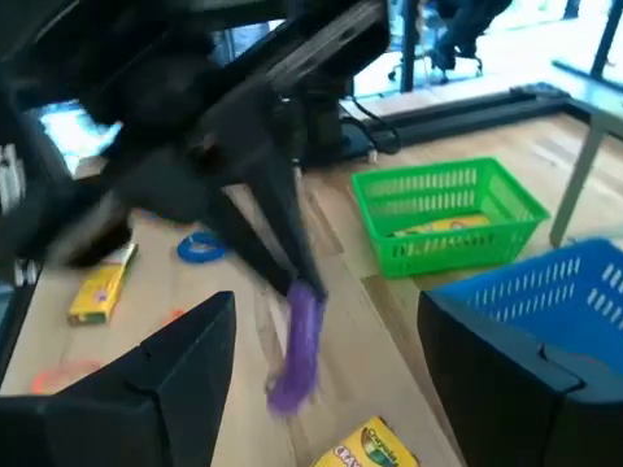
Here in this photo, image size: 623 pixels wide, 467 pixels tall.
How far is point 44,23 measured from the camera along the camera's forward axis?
0.115 meters

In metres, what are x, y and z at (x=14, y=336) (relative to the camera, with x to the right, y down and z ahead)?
(-0.272, 0.095, 0.372)

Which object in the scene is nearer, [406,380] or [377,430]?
[377,430]

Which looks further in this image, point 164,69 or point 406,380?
point 406,380

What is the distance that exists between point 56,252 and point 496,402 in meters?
0.169

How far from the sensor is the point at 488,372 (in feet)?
0.249

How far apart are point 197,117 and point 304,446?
0.734 feet

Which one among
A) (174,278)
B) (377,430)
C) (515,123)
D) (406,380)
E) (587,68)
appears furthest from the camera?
(587,68)

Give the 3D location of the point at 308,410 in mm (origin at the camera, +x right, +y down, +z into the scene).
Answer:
(-2, 126, 298)

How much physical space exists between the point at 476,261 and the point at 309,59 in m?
0.294

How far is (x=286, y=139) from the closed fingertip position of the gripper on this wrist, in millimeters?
90

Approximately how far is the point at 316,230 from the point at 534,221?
0.210 meters

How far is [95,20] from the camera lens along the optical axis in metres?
0.124

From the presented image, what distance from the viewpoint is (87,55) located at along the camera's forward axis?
13.3 centimetres

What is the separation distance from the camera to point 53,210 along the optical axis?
153 mm

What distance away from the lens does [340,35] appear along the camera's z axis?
0.541ft

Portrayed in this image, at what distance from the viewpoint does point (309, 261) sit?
151 millimetres

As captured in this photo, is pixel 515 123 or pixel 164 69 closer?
pixel 164 69

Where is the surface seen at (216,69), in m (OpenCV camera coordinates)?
(-0.036, -0.062, 0.157)

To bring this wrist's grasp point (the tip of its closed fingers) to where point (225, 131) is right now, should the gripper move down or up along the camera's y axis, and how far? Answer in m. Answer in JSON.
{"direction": "up", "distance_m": 0.054}

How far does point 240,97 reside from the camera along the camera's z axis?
14.3 centimetres

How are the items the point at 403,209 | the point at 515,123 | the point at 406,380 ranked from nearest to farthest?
the point at 406,380
the point at 403,209
the point at 515,123

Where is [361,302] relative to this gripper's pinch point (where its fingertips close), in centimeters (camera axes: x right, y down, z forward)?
(3.8, 4.3, 26.6)

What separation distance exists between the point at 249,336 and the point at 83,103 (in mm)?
250

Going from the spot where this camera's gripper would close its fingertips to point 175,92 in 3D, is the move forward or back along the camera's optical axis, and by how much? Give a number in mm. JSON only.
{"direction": "forward", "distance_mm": 42}

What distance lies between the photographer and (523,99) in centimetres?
66.4

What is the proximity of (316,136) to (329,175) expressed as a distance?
5.5cm
